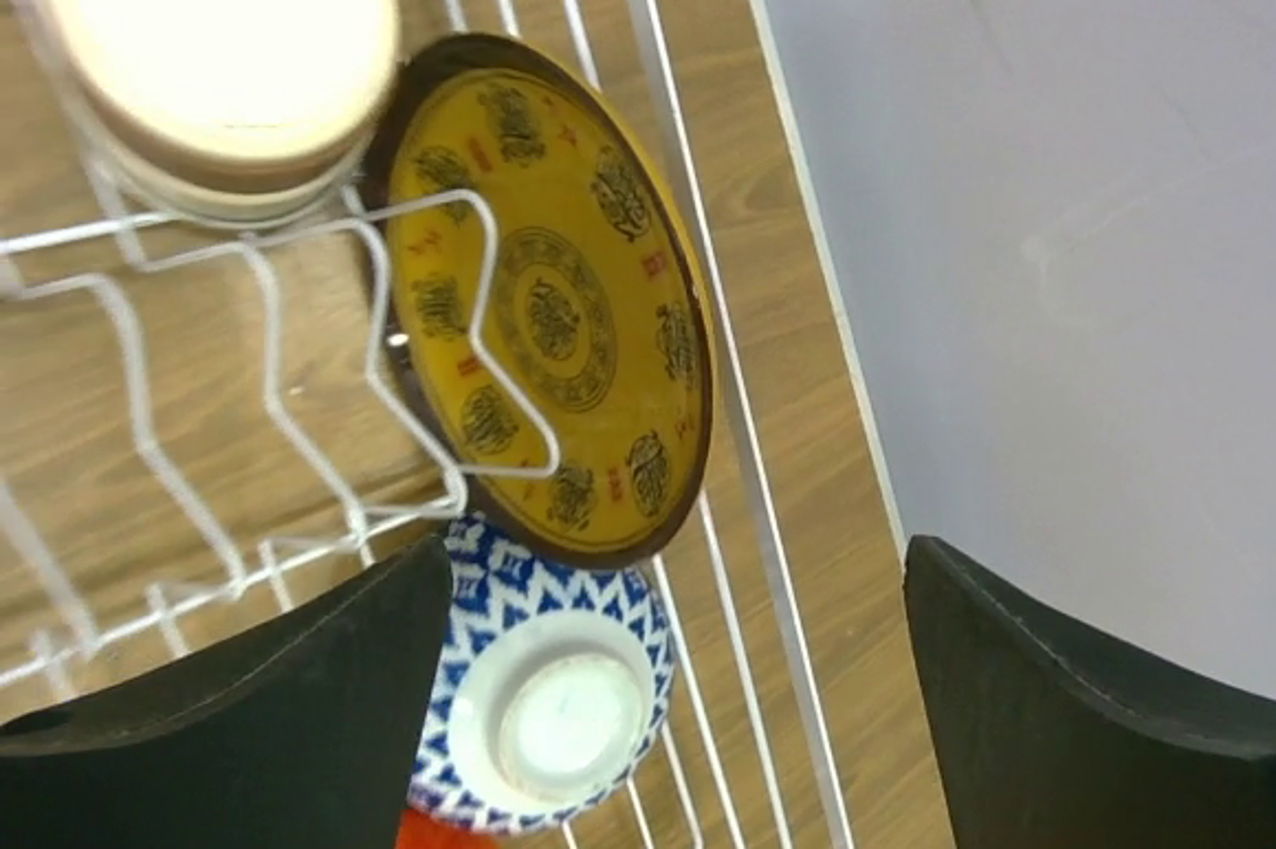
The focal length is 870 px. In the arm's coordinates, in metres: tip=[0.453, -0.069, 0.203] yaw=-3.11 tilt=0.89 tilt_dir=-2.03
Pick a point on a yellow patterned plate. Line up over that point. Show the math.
Yellow patterned plate: at (599, 309)
Spot straight below the gripper: (443, 454)
Gap right in the image ≈ 0.026 m
Gap up in the image ≈ 0.046 m
Image right, in the arm's axes = (cos(yaw), sin(yaw)) = (cos(-3.11), sin(-3.11)) = (-1.000, -0.032)
Image up, in the arm's axes = (-sin(yaw), cos(yaw)) = (0.032, -1.000)
Move = gap right * image right + gap up * image up = 0.026 * (-1.000, -0.032) + 0.046 * (0.032, -1.000) = (-0.025, -0.047) m
Target = tip + move = (0.453, -0.069) + (-0.025, -0.047) = (0.428, -0.116) m
Length of the move = sqrt((-0.025)^2 + (-0.047)^2) = 0.053 m
Lined up before moving (within 0.02 m)? 0.053 >= 0.02, so no
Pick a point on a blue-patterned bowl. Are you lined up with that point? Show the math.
Blue-patterned bowl: at (551, 702)
Spot straight below the gripper: (443, 454)
Gap right in the image ≈ 0.017 m
Gap up in the image ≈ -0.073 m
Image right, in the arm's axes = (cos(yaw), sin(yaw)) = (cos(-3.11), sin(-3.11)) = (-1.000, -0.032)
Image up, in the arm's axes = (-sin(yaw), cos(yaw)) = (0.032, -1.000)
Move = gap right * image right + gap up * image up = 0.017 * (-1.000, -0.032) + (-0.073) * (0.032, -1.000) = (-0.019, 0.072) m
Target = tip + move = (0.453, -0.069) + (-0.019, 0.072) = (0.434, 0.003) m
Length of the move = sqrt((-0.019)^2 + 0.072^2) = 0.074 m
Lined up (within 0.02 m)? 0.074 >= 0.02, so no
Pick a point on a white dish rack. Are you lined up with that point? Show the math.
White dish rack: at (60, 647)
Spot straight below the gripper: (443, 454)
Gap right in the image ≈ -0.114 m
Gap up in the image ≈ -0.053 m
Image right, in the arm's axes = (cos(yaw), sin(yaw)) = (cos(-3.11), sin(-3.11)) = (-1.000, -0.032)
Image up, in the arm's axes = (-sin(yaw), cos(yaw)) = (0.032, -1.000)
Move = gap right * image right + gap up * image up = -0.114 * (-1.000, -0.032) + (-0.053) * (0.032, -1.000) = (0.112, 0.057) m
Target = tip + move = (0.453, -0.069) + (0.112, 0.057) = (0.565, -0.012) m
Length of the move = sqrt(0.112^2 + 0.057^2) = 0.126 m
Lined up (within 0.02 m)? 0.126 >= 0.02, so no
